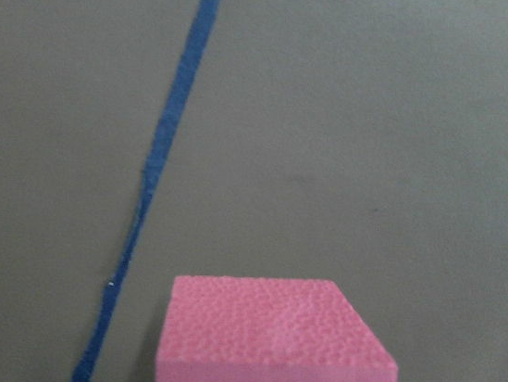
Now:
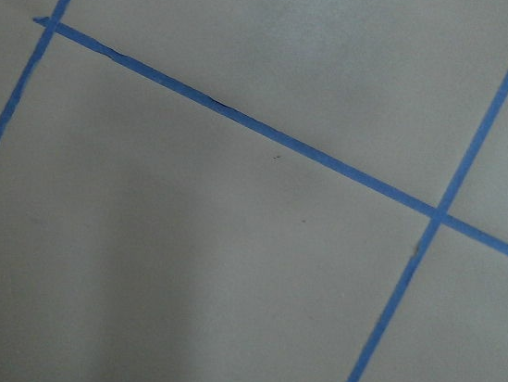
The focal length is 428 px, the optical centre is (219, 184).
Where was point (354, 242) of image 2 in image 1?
out of view
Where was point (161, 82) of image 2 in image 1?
out of view
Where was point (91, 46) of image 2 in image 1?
out of view
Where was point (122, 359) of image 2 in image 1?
out of view
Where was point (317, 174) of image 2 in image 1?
out of view
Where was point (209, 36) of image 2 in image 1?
out of view
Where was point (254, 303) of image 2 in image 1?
out of view
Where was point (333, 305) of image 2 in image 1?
out of view
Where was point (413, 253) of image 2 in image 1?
out of view
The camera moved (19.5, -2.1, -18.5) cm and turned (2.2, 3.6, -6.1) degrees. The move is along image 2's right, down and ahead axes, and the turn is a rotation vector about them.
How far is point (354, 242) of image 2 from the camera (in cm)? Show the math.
Same point in image 1: out of view, so can't triangulate
Depth by eye ≈ 39.8 cm
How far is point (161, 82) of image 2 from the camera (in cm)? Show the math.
Same point in image 1: out of view, so can't triangulate
Depth by eye ≈ 39.9 cm
